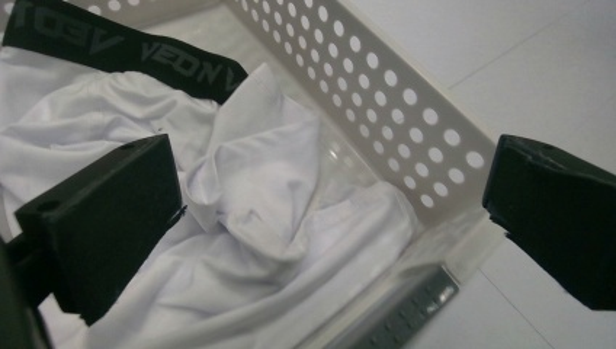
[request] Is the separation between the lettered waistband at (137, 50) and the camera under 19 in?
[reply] Yes
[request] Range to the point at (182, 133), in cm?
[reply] About 18.8 cm
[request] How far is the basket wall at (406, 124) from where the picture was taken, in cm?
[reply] About 17.6 cm
